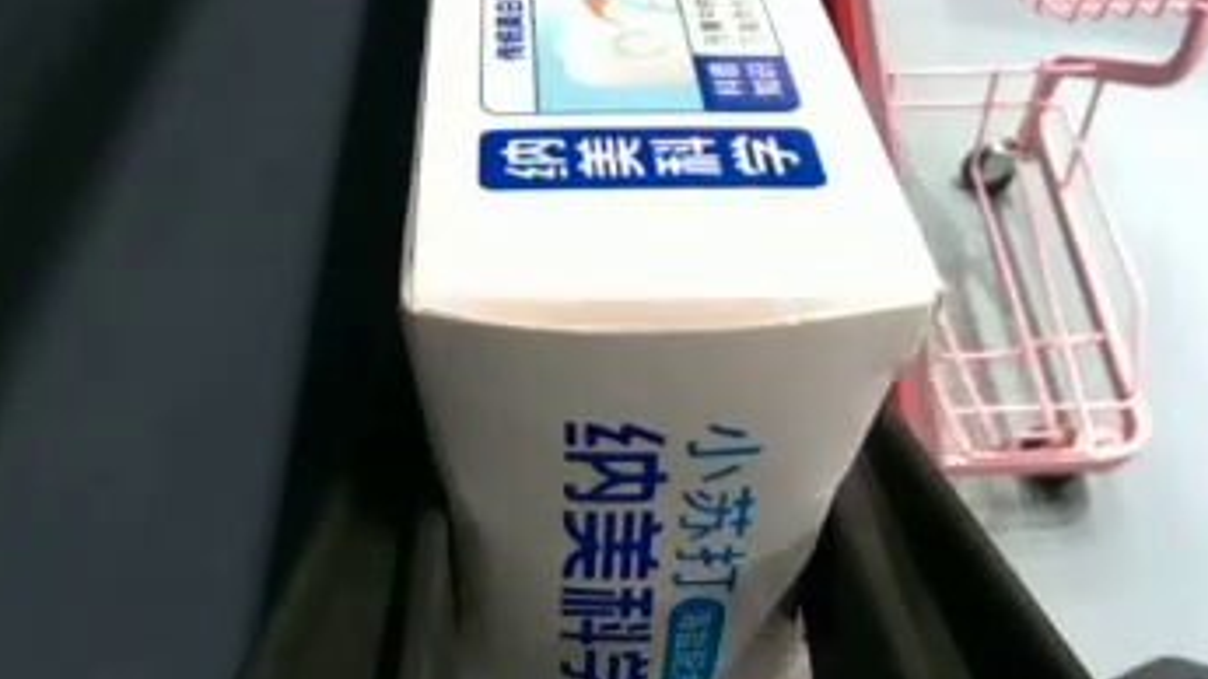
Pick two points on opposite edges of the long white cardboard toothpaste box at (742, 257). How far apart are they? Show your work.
True size ≈ 3.8 cm
Edges: (407, 257), (926, 257)
Size in pixels = 926 - 407 = 519 px
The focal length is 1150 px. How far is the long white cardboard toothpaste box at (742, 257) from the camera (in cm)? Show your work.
Distance = focal length × true size / size in pixels = 1150 × 3.8 / 519 = 8.4 cm
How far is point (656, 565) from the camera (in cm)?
9.9
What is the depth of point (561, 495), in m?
0.093
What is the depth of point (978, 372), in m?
1.290
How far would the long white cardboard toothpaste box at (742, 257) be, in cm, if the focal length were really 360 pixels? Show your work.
Distance = focal length × true size / size in pixels = 360 × 3.8 / 519 = 2.6 cm
